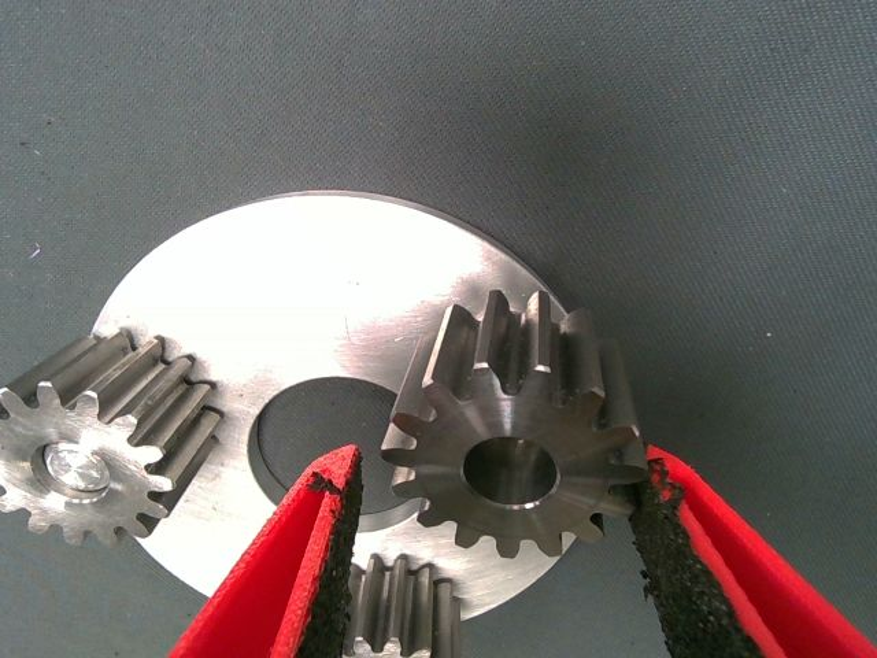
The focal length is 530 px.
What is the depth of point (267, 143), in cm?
11.0
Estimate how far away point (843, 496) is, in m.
0.148
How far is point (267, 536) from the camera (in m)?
0.068
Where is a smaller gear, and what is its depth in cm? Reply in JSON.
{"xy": [107, 428], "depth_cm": 10.5}
